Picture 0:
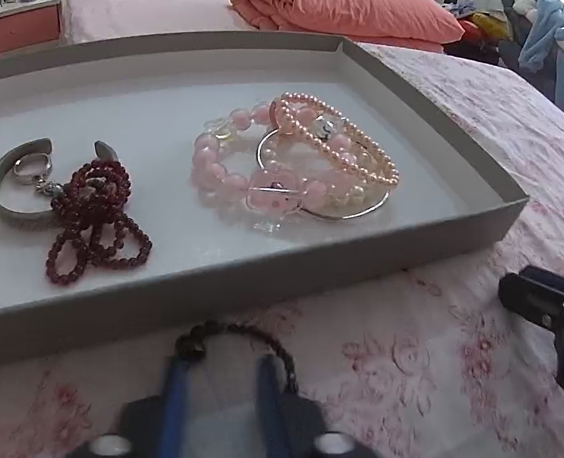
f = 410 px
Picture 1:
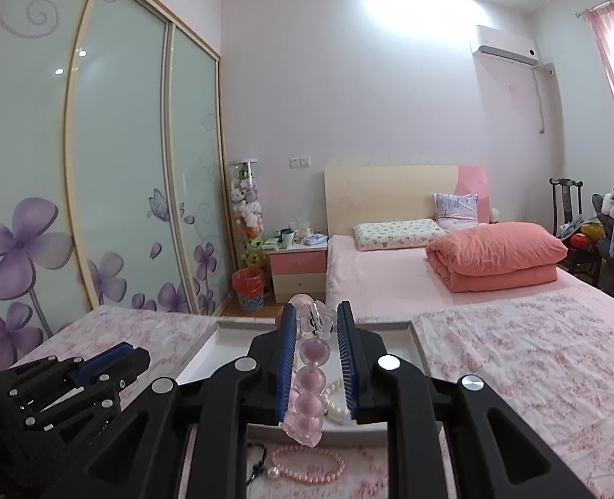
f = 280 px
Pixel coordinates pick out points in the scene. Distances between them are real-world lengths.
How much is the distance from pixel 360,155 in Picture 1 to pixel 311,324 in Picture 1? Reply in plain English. Estimated: 226.3 cm.
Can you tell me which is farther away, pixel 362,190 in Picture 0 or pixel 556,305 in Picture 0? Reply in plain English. Pixel 362,190 in Picture 0, it's more distant.
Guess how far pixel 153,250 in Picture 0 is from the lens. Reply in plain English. Roughly 15.9 cm.
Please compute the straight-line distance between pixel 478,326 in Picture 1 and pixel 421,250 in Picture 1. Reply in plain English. roughly 142.0 cm
